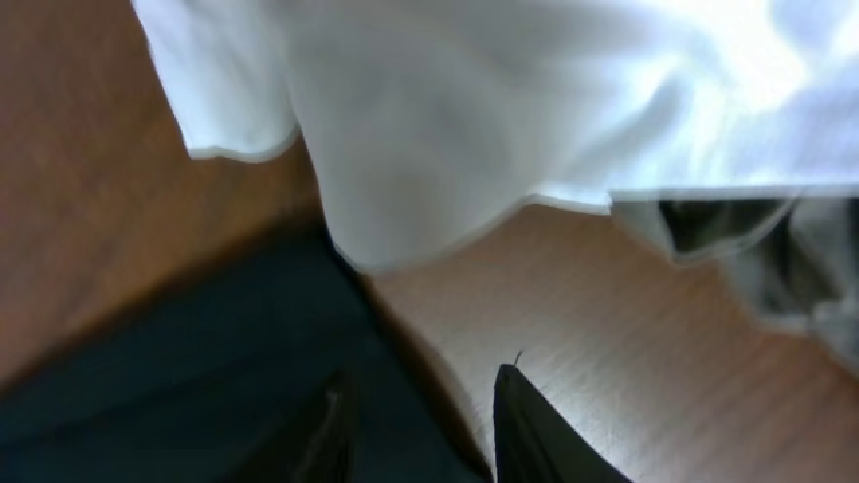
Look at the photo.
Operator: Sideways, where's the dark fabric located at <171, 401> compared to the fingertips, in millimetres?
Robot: 95 mm left
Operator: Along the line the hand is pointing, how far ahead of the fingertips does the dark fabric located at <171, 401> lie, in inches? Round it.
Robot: Approx. 2 in
